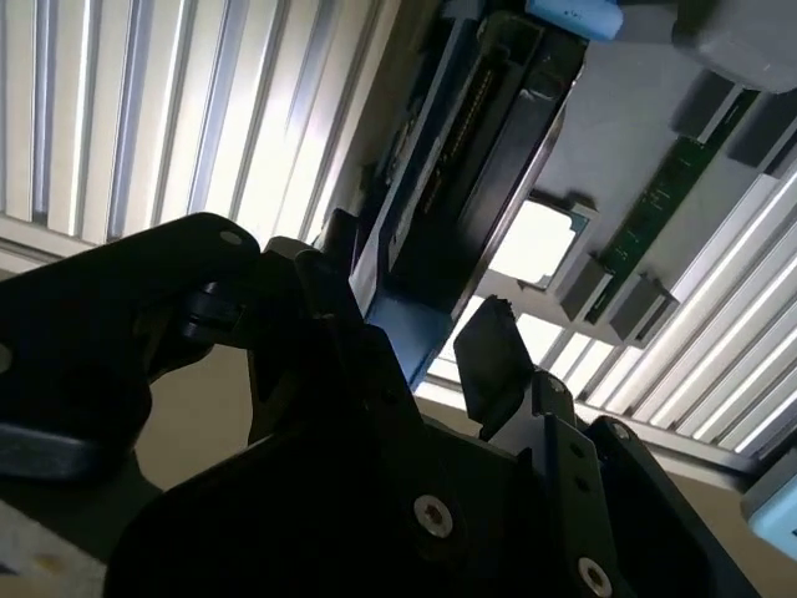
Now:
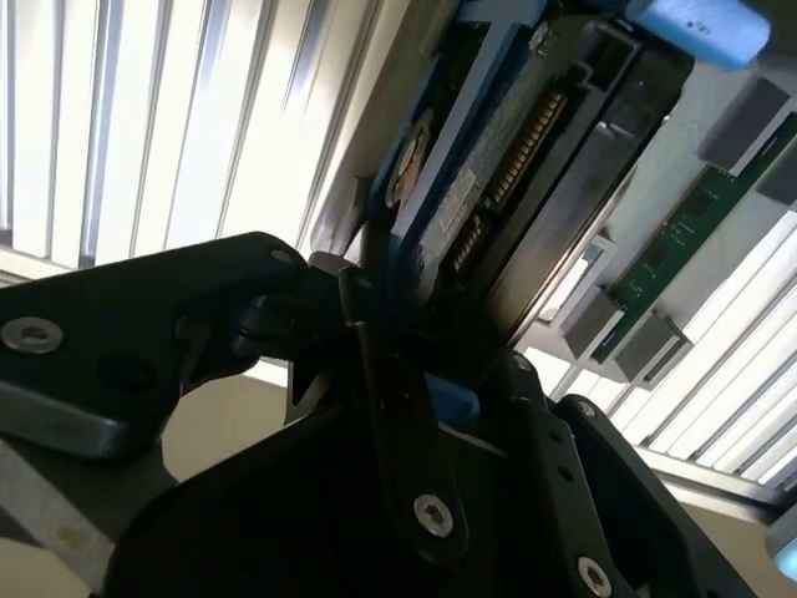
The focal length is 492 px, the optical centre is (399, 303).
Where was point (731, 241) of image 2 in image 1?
[706, 208]
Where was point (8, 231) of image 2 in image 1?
[43, 212]
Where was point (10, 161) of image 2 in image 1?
[46, 148]
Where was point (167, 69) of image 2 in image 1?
[189, 60]
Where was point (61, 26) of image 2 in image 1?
[95, 24]
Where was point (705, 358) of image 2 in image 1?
[688, 322]
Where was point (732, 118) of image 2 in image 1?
[700, 93]
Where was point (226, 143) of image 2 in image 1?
[241, 128]
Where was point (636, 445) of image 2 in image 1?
[628, 409]
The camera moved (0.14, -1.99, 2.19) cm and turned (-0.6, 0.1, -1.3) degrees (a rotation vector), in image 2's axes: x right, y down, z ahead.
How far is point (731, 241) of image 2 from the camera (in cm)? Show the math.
Same point in image 1: (706, 208)
Lens distortion: small
Without the rotation = (706, 208) rotated by (0.6, -0.1, 1.3) degrees = (708, 210)
Shift in y = 210 - 241 = -31 px
Pixels from centre = 210 - 303 = -93 px
Depth = (focal length * move down - pixels from centre * move ahead) / shift = (492 * (-1.99) - (-93) * 2.19) / (-31) = (-979.08 - (-203.67)) / (-31) = -775.41 / (-31) = 25.0 cm
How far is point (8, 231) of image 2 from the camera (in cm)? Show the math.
Same point in image 1: (43, 212)
Lens distortion: small
Without the rotation = (43, 212) rotated by (0.6, -0.1, 1.3) degrees = (43, 198)
Shift in x = 43 - 8 = 35 px
Pixels from centre = 43 - 399 = -356 px
Depth = (focal length * move right - pixels from centre * move ahead) / shift = (492 * 0.14 - (-356) * 2.19) / 35 = (68.88 - (-779.64)) / 35 = 848.52 / 35 = 24.2 cm
